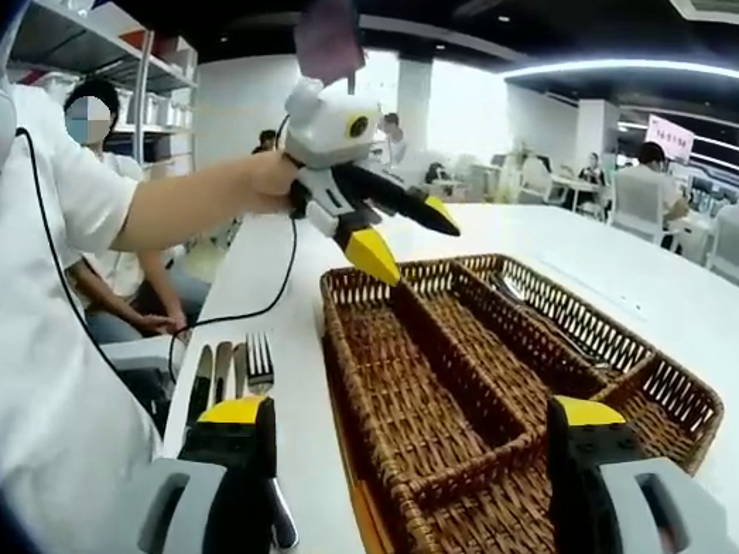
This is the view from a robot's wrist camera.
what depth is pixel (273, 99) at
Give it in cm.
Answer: 325.0 cm
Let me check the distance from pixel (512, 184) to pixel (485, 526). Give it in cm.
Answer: 399.5 cm
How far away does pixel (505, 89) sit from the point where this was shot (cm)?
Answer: 386.3 cm
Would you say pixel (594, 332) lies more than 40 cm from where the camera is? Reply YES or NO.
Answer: NO
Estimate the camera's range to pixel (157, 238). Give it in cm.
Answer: 26.0 cm
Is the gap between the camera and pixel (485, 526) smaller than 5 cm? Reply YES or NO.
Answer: NO
